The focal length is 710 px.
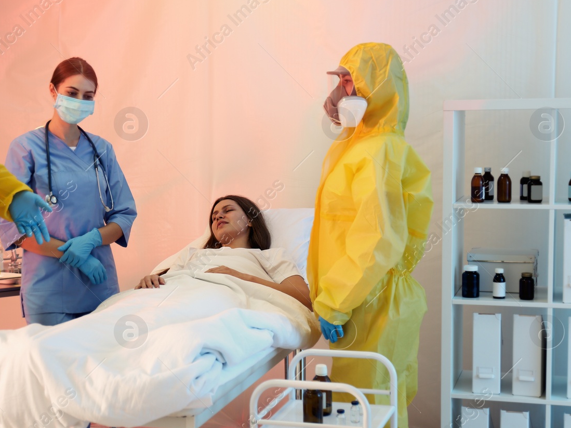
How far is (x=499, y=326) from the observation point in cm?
285

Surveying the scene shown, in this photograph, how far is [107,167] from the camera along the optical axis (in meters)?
2.65

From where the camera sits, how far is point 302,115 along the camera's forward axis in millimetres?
3484

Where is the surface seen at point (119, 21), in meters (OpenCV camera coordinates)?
(-0.88, -1.01, 3.69)

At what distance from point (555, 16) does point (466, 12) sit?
367 mm

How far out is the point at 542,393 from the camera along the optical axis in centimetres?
288

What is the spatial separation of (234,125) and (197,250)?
2.75 feet

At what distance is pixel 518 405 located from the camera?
3262 mm

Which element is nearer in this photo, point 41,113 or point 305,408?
point 305,408

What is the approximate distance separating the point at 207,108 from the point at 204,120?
6 centimetres

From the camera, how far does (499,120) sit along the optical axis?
3223 millimetres

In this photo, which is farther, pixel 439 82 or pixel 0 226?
pixel 439 82

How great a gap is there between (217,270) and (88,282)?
0.50 m

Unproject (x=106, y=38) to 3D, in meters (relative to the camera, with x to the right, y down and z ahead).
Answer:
(-0.95, -0.93, 3.71)

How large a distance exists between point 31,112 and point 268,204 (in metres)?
1.43

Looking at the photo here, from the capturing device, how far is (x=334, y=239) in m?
2.37

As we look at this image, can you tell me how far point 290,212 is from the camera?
321cm

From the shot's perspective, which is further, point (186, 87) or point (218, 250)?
point (186, 87)

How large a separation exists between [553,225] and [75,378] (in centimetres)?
191

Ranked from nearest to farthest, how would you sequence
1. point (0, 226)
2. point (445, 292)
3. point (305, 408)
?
point (305, 408), point (0, 226), point (445, 292)

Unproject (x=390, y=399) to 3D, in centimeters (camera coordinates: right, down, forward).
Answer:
(32, 56, 215)

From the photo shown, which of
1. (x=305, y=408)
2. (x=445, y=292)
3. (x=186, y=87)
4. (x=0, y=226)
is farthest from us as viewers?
(x=186, y=87)

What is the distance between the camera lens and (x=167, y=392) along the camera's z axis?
5.13 ft
